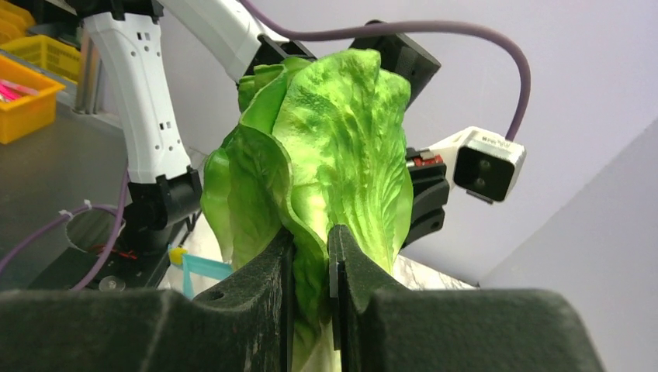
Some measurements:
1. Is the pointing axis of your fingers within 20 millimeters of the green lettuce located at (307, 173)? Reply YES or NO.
NO
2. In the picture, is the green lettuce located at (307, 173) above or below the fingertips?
above
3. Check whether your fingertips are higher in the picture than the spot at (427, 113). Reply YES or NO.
NO
